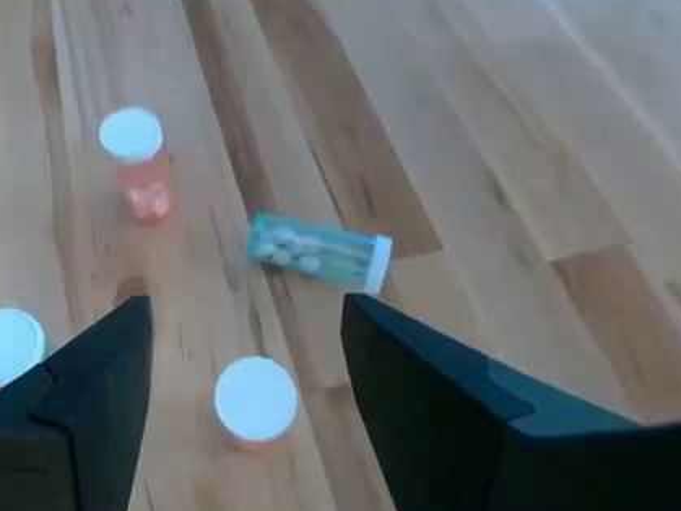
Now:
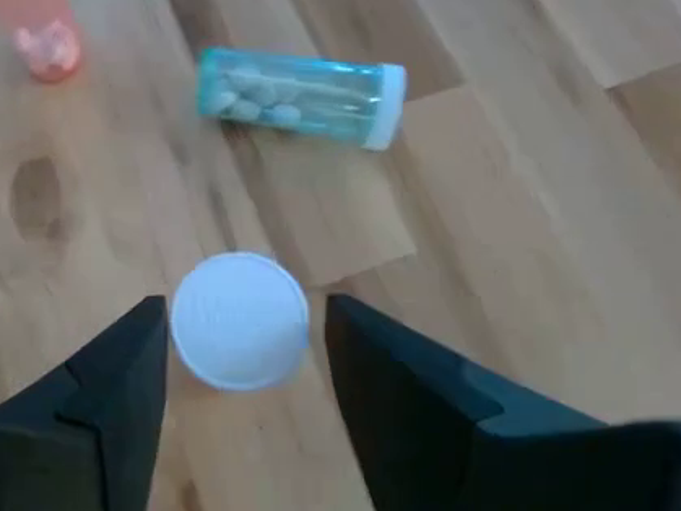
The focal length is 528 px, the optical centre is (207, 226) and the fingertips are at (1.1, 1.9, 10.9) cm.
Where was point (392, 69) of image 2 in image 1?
[383, 240]
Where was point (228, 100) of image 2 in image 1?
[269, 249]
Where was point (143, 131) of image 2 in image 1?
[209, 264]
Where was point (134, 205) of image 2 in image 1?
[198, 318]
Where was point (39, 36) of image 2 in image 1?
[145, 192]
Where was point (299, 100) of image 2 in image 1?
[319, 254]
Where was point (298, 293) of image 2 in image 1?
[295, 392]
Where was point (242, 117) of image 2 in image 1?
[278, 262]
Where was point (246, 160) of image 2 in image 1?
[278, 292]
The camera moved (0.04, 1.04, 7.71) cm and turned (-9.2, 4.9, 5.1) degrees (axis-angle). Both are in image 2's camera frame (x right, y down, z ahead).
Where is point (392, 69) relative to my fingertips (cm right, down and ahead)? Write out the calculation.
Match in image 1: (383, 240)
Lens distortion: small
Corrected for the turn = (383, 240) rotated by (9.2, -4.9, -5.1) degrees = (332, 142)
Disparity in y = 142 - 69 = 73 px
Pixels from centre = 142 - 226 = -84 px
Depth = (focal length * move down - pixels from centre * move ahead) / disparity = (528 * 1.04 - (-84) * 7.71) / 73 = (549.12 - (-647.64)) / 73 = 1196.76 / 73 = 16.4 cm
Right of the camera = (x - centre x) * depth / focal length = (392 - 207) * 16.4 / 528 = 5.7 cm
Down from the camera = (y - centre y) * depth / focal length = (69 - 226) * 16.4 / 528 = -4.9 cm
From the fingertips = (right, down, depth) - fingertips = (5.7, -4.9, 16.4) - (1.1, 1.9, 10.9) = (4.6, -6.8, 5.5) cm
Between the fingers? no
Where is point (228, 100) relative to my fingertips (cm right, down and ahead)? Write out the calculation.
Match in image 1: (269, 249)
Lens distortion: small
Corrected for the turn = (269, 249) rotated by (9.2, -4.9, -5.1) degrees = (222, 160)
Disparity in y = 160 - 100 = 60 px
Pixels from centre = 160 - 226 = -66 px
Depth = (focal length * move down - pixels from centre * move ahead) / disparity = (528 * 1.04 - (-66) * 7.71) / 60 = (549.12 - (-508.86)) / 60 = 1057.98 / 60 = 17.6 cm
Right of the camera = (x - centre x) * depth / focal length = (228 - 207) * 17.6 / 528 = 0.7 cm
Down from the camera = (y - centre y) * depth / focal length = (100 - 226) * 17.6 / 528 = -4.2 cm
From the fingertips = (right, down, depth) - fingertips = (0.7, -4.2, 17.6) - (1.1, 1.9, 10.9) = (-0.4, -6.1, 6.7) cm
Between the fingers? no
